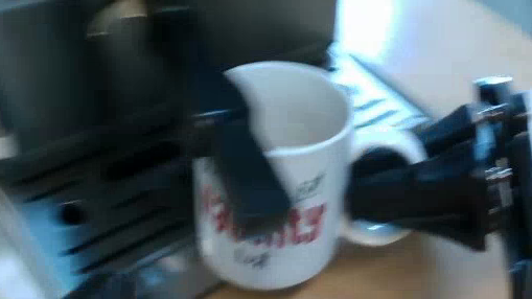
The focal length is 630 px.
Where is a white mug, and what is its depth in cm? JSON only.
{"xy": [300, 112], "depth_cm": 35.0}
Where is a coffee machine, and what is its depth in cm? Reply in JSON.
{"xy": [82, 138], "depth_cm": 40.5}
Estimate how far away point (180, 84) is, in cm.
24.6
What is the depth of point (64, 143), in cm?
39.8
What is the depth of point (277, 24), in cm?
47.6
